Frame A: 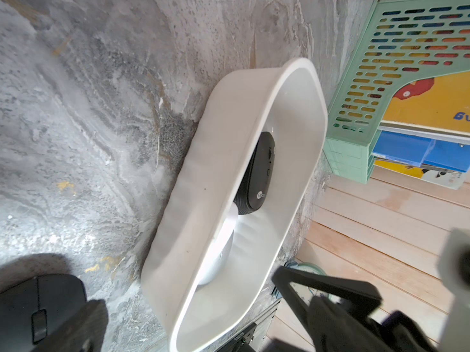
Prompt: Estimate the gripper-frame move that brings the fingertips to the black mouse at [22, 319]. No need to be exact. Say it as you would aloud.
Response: ten centimetres left, then three centimetres down, then one centimetre forward

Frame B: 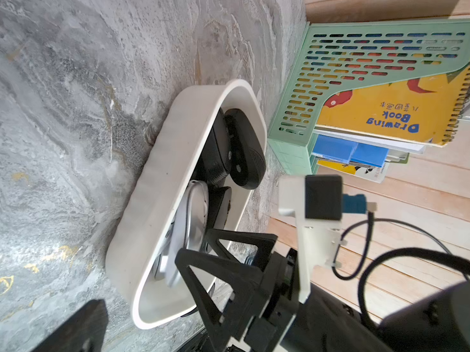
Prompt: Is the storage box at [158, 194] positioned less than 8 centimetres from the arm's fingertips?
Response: nope

